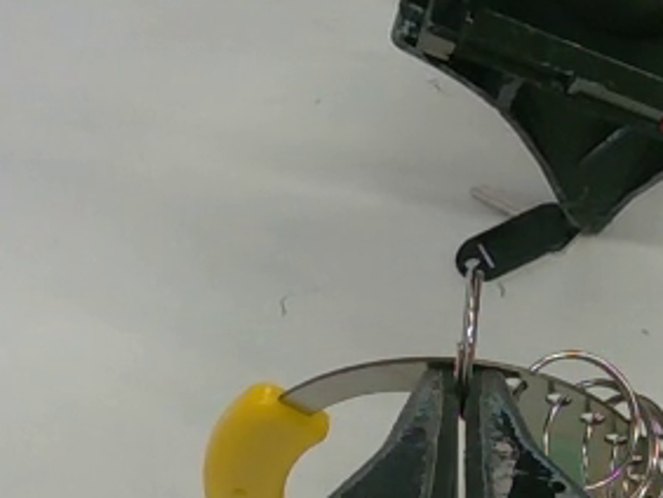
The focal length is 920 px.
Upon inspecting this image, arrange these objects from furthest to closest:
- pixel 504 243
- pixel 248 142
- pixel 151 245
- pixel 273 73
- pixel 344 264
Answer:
pixel 273 73, pixel 248 142, pixel 151 245, pixel 344 264, pixel 504 243

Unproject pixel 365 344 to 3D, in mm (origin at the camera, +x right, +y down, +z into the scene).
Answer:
(13, 34, 334)

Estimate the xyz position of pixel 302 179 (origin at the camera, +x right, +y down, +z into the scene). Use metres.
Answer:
(-0.012, -0.030, 0.407)

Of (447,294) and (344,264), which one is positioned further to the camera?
(344,264)

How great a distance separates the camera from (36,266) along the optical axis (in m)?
0.416

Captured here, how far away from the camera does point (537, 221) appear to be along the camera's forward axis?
33.9 centimetres

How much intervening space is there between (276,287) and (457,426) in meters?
0.251

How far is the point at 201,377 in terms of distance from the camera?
13.62 inches

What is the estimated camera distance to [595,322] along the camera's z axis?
1.020 ft

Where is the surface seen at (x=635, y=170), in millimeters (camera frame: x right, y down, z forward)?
(103, -27, 300)

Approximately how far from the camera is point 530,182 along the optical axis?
367 mm

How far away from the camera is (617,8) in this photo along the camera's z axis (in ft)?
0.776

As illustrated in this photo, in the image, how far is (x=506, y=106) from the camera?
11.01 inches

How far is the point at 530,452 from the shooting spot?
104mm

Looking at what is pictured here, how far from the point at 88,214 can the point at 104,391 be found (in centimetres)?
10.5

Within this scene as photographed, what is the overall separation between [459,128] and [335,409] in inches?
5.83

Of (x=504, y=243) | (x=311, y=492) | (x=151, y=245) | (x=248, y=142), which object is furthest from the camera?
(x=248, y=142)

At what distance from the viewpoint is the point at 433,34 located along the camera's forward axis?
25.4cm

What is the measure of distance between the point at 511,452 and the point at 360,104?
0.341 m

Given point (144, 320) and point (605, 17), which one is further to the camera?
point (144, 320)

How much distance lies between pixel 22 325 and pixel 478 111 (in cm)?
21.1

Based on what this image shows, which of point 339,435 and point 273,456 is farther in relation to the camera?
point 339,435

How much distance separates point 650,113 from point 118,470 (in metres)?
0.213
